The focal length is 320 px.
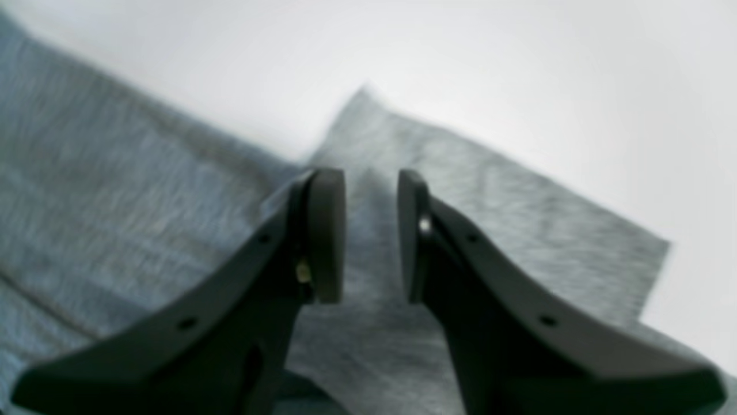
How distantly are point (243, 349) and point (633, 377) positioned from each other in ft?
0.212

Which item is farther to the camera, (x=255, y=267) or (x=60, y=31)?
(x=60, y=31)

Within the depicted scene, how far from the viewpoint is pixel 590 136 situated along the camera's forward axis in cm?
15.0

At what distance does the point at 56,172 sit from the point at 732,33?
0.333 metres

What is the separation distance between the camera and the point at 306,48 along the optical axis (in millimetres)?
147

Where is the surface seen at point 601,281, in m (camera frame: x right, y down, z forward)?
(0.114, 0.036, 0.154)

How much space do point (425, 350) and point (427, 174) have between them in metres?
0.084

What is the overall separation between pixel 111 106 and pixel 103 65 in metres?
0.019

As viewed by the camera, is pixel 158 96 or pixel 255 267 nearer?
pixel 255 267

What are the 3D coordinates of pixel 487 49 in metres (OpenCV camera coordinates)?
(0.055, -0.074, 0.147)

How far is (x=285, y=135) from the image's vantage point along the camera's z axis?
0.150m

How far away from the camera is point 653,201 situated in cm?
15.2

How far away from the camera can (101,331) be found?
0.497ft

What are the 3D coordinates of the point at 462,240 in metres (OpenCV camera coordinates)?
(0.023, 0.008, 0.079)

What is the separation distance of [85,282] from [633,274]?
0.269 meters

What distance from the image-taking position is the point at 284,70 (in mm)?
148

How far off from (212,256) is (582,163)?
7.21 inches

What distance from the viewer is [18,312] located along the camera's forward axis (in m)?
0.153

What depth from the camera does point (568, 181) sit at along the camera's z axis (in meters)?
0.152

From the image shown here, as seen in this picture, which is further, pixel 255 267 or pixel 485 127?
pixel 485 127

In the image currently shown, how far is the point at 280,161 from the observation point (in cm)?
14.9
